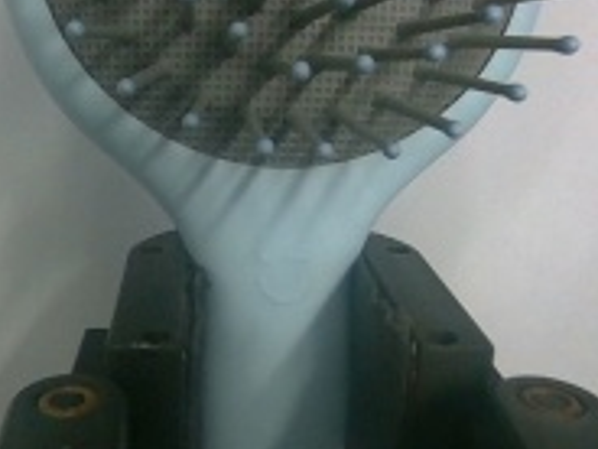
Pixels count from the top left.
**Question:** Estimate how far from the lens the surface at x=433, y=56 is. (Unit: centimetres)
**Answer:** 8.5

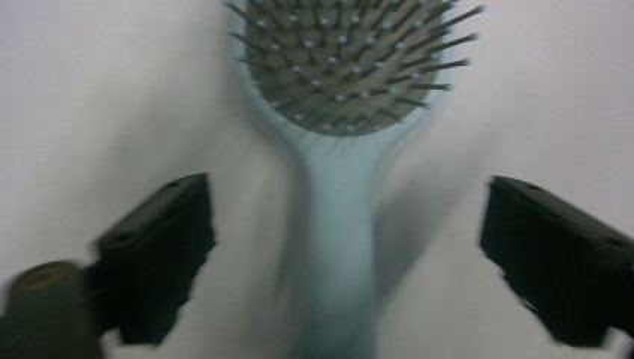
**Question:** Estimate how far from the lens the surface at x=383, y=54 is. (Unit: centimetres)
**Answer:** 9.8

